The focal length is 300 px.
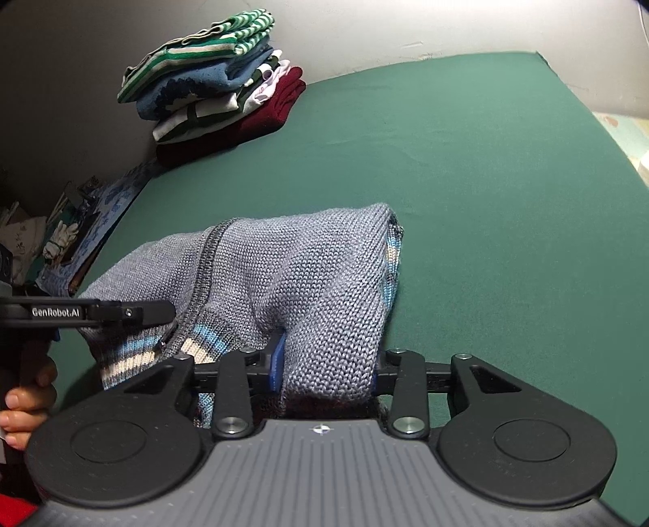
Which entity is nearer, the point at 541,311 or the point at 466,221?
the point at 541,311

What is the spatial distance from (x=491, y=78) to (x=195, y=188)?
1.591ft

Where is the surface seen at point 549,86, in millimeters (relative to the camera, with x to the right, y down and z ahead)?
(325, -256, 288)

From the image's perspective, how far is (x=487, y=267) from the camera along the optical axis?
0.603 feet

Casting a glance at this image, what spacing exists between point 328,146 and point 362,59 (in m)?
0.310

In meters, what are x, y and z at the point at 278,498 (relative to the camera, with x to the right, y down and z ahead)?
(-0.007, 0.038, 0.038)

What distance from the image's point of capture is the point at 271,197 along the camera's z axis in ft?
1.080

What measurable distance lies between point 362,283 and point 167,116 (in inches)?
20.13

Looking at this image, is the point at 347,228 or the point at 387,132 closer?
the point at 347,228

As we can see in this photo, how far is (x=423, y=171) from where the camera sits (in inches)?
10.44

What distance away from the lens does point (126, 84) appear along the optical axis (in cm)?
38.2

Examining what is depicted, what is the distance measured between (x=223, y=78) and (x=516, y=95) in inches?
15.88

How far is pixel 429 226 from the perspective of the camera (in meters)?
0.224

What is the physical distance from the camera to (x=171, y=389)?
67 mm

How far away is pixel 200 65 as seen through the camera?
35.7 centimetres

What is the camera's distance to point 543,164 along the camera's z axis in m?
0.215

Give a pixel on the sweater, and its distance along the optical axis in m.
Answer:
[284,264], 0.149 m

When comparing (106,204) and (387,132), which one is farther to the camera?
(106,204)
